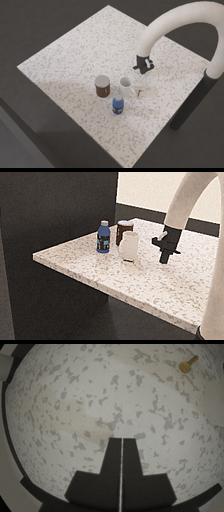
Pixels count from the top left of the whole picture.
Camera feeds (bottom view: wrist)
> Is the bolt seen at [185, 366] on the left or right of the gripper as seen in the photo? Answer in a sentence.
To grasp the bolt seen at [185, 366], the jaws have to slide right.
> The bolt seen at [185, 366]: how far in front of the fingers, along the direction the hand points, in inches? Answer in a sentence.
The approach depth from the fingertips to the bolt seen at [185, 366] is about 0.6 inches.
